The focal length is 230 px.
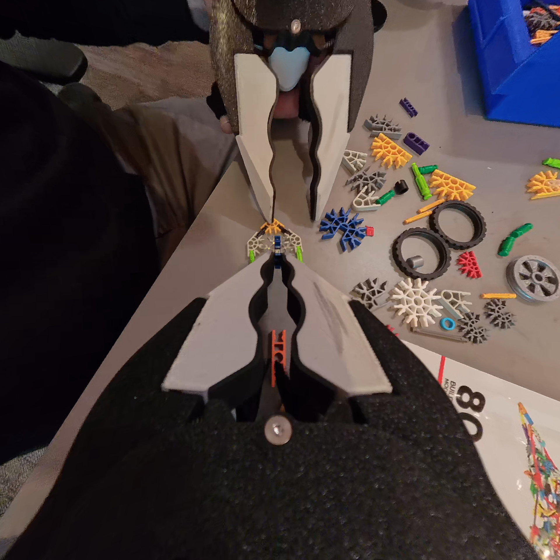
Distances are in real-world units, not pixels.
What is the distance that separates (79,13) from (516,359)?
0.466 metres

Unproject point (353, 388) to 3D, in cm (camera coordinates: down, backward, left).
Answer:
(3.0, -6.4, -2.0)

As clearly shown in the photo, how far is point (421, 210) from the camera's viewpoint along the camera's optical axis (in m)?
0.203

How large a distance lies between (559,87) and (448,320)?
8.74 inches

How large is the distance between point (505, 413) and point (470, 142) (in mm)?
237

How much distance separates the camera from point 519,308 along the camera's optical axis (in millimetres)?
184

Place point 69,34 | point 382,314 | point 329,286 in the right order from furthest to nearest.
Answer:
point 69,34
point 382,314
point 329,286

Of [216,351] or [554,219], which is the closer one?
[216,351]

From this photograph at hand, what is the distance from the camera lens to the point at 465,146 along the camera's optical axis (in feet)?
0.746

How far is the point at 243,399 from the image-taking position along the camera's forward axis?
0.072m

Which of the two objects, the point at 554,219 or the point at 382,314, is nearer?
the point at 382,314

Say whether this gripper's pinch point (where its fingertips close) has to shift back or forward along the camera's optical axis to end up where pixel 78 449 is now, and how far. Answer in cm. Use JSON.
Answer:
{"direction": "back", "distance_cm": 9.7}

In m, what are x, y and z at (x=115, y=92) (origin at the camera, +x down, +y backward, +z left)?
(-0.925, -1.161, 0.813)

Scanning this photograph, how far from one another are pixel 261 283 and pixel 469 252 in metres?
0.189

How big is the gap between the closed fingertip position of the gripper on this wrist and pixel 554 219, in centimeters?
25.0

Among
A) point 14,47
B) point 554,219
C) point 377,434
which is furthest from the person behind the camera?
point 14,47

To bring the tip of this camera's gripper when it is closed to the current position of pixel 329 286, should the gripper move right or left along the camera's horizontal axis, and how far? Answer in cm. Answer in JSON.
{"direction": "right", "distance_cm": 2.1}

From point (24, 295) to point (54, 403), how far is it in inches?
4.17

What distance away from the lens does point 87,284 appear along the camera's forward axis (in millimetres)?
197

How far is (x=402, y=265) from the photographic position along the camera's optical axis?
0.185 meters

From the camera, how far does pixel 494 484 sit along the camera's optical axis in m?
0.143

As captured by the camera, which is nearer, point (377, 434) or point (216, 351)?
point (377, 434)

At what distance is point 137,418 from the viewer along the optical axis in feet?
0.186

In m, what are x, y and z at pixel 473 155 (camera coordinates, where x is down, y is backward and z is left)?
(-0.119, -0.225, -0.185)

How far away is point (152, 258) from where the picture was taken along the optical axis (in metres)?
0.275

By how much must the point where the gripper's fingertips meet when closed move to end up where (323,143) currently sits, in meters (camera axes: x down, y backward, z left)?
(-0.080, -0.010, -0.029)

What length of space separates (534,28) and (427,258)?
0.326 meters
